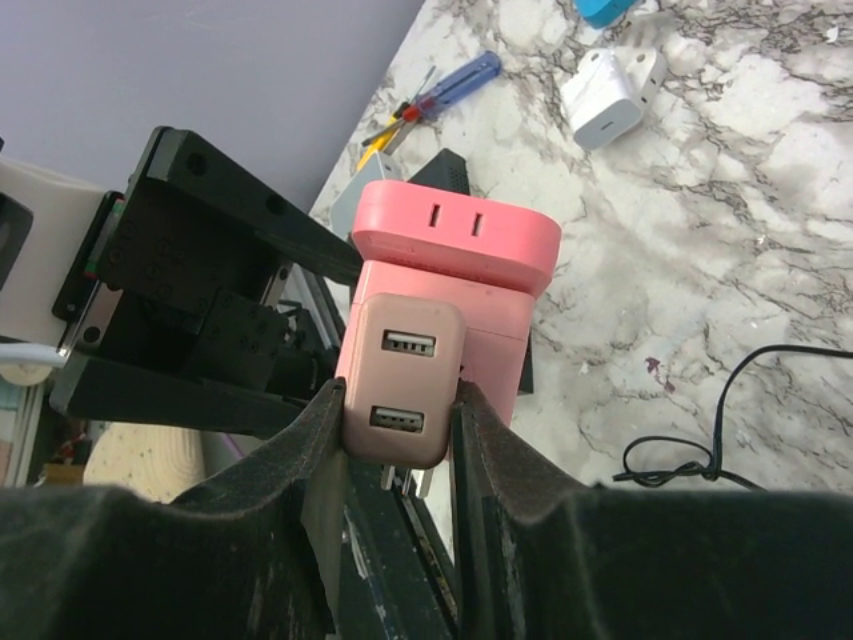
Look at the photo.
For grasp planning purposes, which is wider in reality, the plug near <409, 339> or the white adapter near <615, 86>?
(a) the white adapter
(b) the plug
(a)
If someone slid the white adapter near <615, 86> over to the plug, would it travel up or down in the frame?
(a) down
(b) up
(a)
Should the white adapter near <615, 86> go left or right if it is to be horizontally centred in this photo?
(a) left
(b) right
(a)
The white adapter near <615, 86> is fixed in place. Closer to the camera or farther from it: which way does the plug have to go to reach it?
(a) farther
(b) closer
(a)
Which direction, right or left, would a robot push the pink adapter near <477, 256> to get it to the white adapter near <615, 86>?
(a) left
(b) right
(b)
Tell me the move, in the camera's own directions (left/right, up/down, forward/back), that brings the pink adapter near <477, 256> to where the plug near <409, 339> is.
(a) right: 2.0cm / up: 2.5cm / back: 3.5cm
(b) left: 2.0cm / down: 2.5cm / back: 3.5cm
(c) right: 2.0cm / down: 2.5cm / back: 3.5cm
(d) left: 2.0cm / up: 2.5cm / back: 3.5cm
(b)
